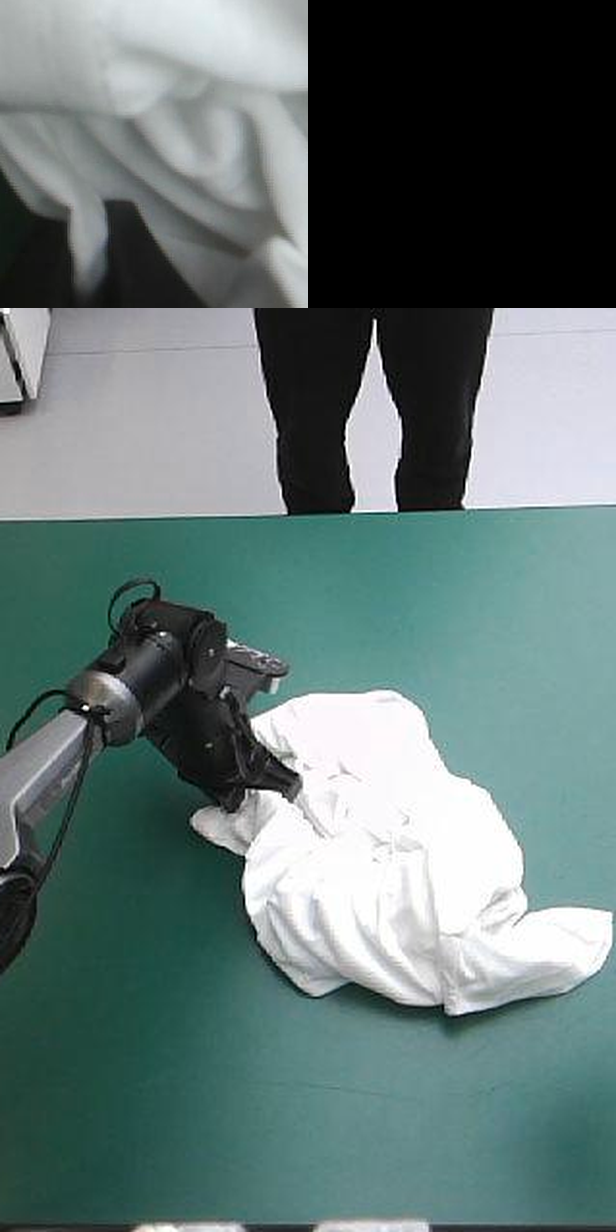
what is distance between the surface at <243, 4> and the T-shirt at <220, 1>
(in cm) ~0.3 centimeters
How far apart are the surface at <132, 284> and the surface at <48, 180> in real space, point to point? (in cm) ~2.3 centimeters
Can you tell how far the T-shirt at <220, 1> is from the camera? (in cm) ~7.3 centimeters
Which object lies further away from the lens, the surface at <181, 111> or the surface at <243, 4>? the surface at <181, 111>
